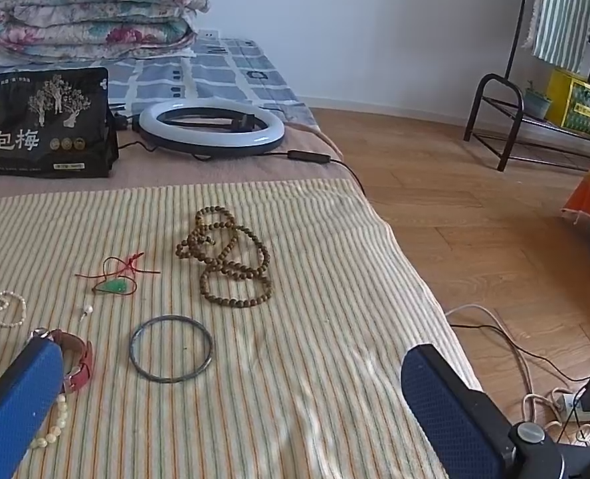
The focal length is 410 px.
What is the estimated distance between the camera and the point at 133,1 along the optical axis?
1018 mm

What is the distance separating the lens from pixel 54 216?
1.397 ft

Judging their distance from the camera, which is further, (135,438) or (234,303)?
(234,303)

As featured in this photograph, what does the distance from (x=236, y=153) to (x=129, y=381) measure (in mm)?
402

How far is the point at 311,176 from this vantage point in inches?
23.82

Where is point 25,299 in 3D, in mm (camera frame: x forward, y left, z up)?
(322, 251, -60)

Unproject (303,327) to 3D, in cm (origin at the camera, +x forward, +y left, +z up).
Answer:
(36.9, -0.9, -8.1)

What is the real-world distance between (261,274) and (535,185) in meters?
1.73

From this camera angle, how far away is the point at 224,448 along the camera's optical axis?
261 millimetres

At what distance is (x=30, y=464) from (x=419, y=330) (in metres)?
0.36

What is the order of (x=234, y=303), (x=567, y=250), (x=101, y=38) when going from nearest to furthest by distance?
(x=234, y=303) → (x=101, y=38) → (x=567, y=250)

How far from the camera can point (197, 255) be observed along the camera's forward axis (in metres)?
0.40

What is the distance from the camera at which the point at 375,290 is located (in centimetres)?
42.5

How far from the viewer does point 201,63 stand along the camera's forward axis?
1.17 meters

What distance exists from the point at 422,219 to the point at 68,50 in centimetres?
123.3

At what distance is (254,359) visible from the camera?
0.33 metres

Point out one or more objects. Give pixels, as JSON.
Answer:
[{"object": "dark bangle", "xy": [171, 348]}]

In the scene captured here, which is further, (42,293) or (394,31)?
(394,31)
